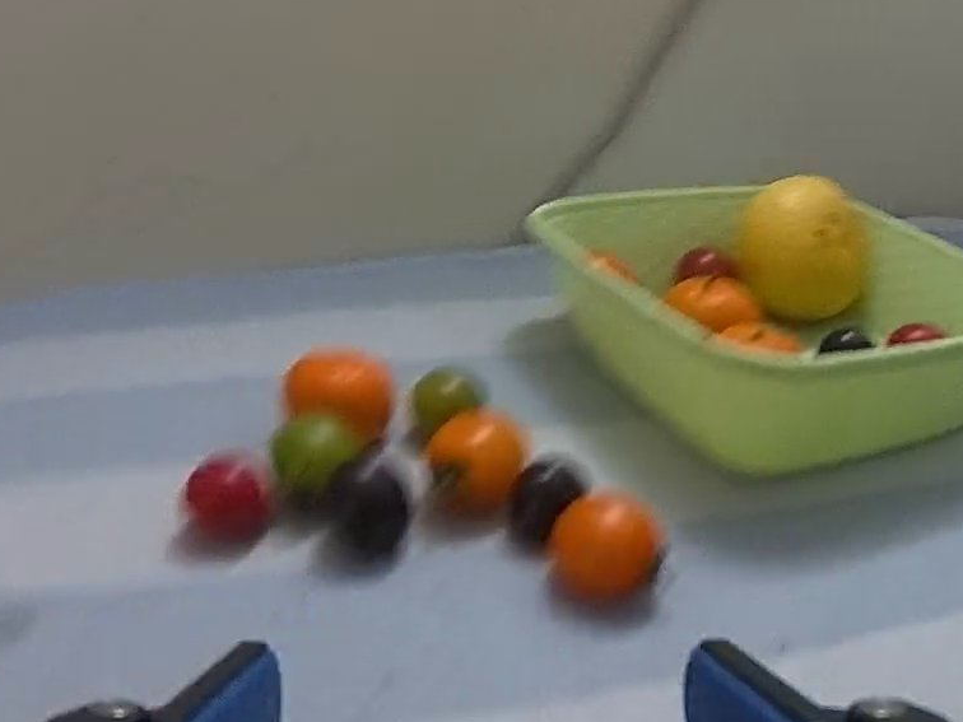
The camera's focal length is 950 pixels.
Estimate depth: the yellow lemon located at (803, 251). 0.382 metres
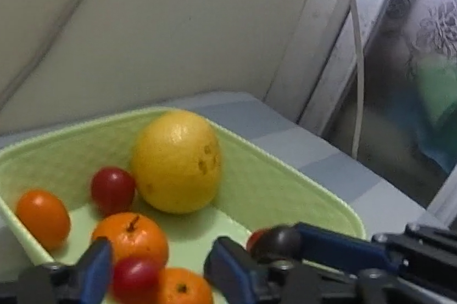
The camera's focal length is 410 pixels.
Estimate depth: the red fruit located at (114, 186). 0.247 metres
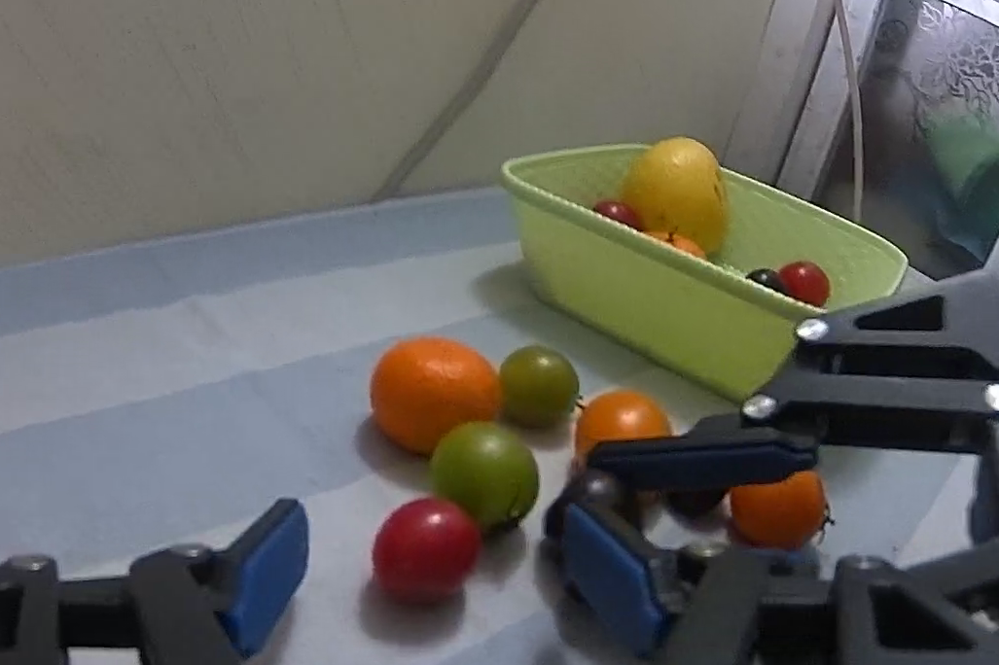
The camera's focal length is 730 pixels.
Estimate depth: the light blue striped cloth located at (98, 408). 0.206 metres
